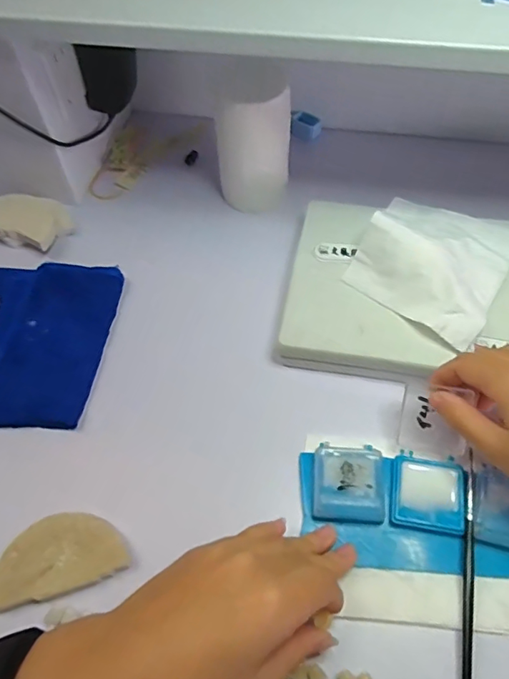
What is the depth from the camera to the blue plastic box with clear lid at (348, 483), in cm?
30.5
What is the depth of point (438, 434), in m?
0.295
